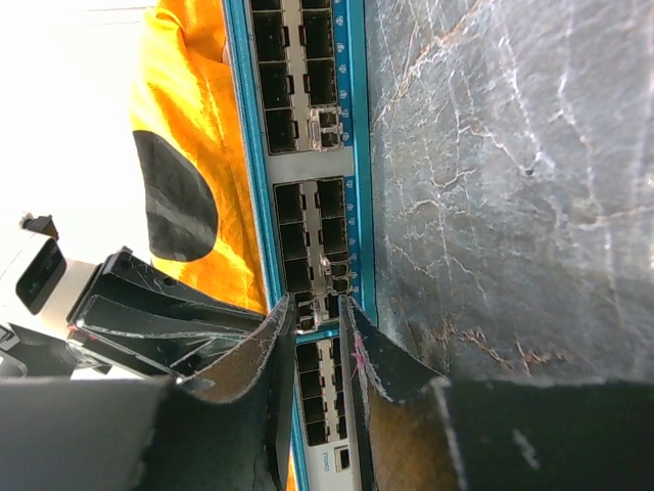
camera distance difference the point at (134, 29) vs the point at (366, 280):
48.7 cm
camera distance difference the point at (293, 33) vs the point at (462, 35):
4.9 cm
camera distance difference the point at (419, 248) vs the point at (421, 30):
2.0 cm
